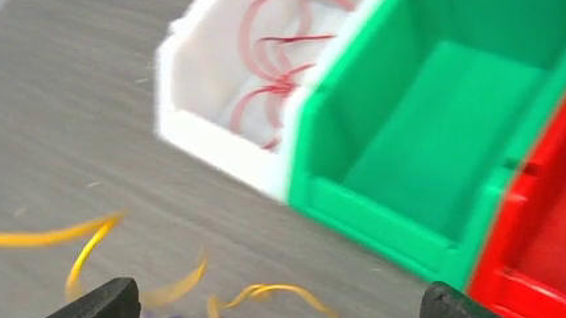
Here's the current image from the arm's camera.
Stitching this image onto the left end of a panorama, would the green plastic bin at (430, 106) sit nearer the stitch line than the far edge? Yes.
For a grab at the centre of this view, which way should the robot correct to get the white plastic bin at (193, 99), left or right? Left.
